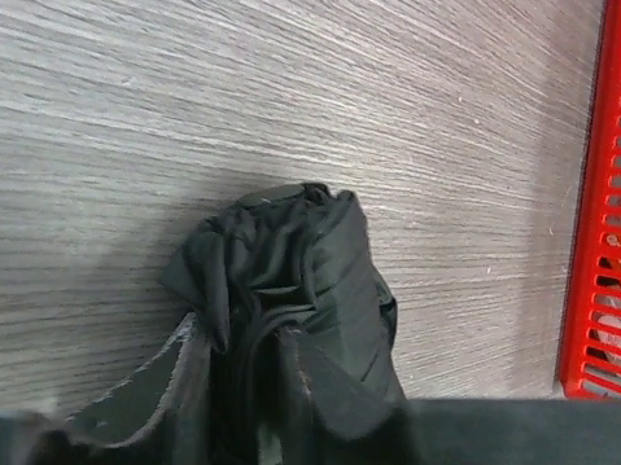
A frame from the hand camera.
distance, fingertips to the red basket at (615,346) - 13.8 in
